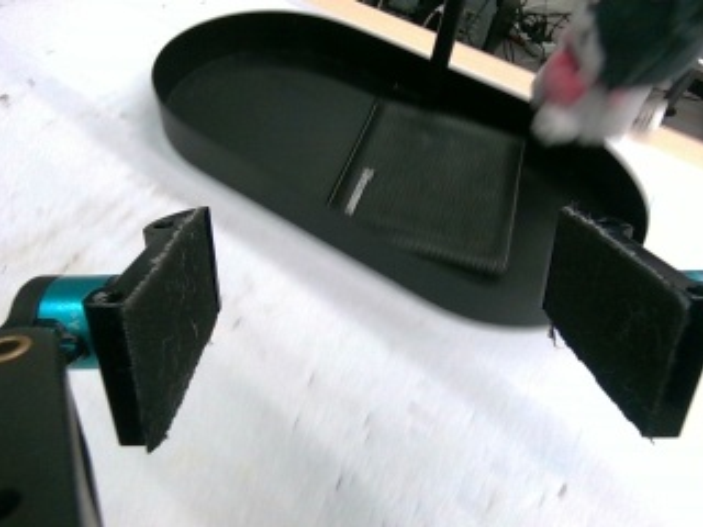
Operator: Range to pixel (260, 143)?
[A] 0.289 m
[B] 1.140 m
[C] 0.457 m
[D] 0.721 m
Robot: A
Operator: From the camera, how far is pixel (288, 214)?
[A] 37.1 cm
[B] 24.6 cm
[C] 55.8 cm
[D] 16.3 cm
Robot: B
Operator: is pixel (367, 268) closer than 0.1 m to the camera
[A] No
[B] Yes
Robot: A
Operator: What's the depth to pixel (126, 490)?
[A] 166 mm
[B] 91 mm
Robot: A
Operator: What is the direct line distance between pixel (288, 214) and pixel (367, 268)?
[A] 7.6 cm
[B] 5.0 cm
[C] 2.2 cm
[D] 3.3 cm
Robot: B
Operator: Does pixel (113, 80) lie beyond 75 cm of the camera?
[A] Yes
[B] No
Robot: B
